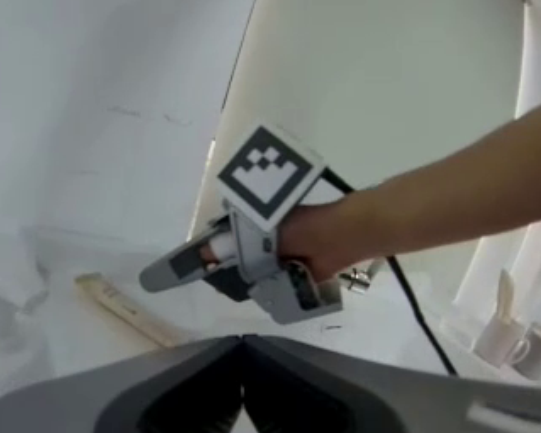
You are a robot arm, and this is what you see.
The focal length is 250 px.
How far away does the spot at pixel [194, 250] sit from the point where this was shot, in centimeters? A rough figure will do. Reply in plain English. Around 20 cm.
How far away does the spot at pixel [189, 170] sit from the point where this was shot, in centimeters? A rough figure will do. Reply in plain English. Around 36 cm.
How far away does the spot at pixel [358, 95] sit from the point where this was shot, in centimeters? A rough figure will do. Reply in plain English. Around 63 cm.
